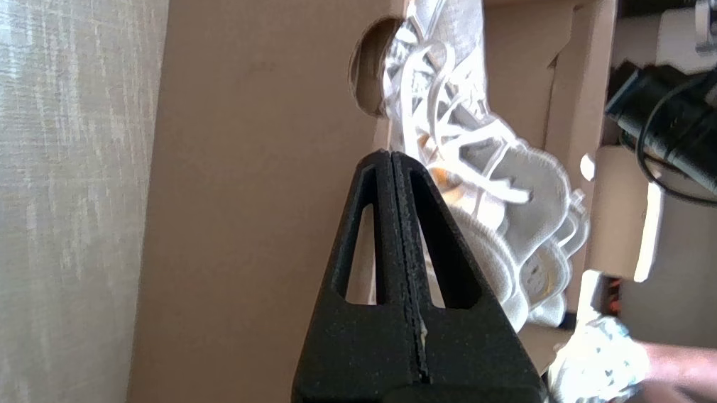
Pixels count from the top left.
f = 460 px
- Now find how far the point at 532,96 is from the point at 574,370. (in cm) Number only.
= 57.1
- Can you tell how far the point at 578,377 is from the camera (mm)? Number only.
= 754
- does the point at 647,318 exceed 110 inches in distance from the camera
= No.
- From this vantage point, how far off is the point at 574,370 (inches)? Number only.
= 29.5
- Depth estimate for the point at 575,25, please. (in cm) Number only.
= 34.1
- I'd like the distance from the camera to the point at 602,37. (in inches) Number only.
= 13.1
